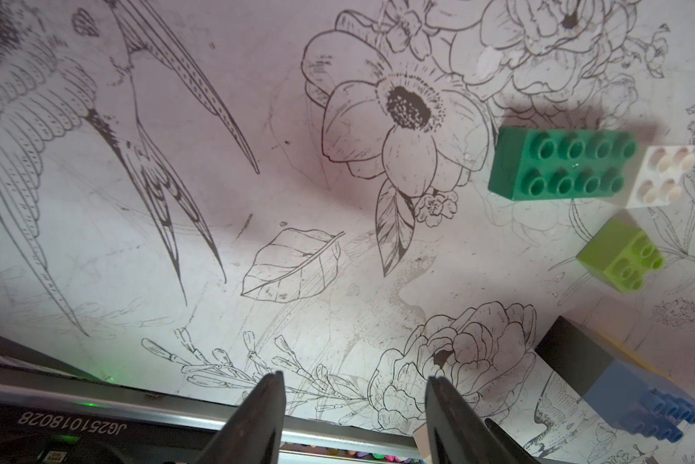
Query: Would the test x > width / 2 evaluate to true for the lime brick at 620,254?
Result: Yes
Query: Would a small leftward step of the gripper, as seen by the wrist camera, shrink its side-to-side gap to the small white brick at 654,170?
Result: No
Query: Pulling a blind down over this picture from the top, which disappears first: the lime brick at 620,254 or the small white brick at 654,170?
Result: The small white brick
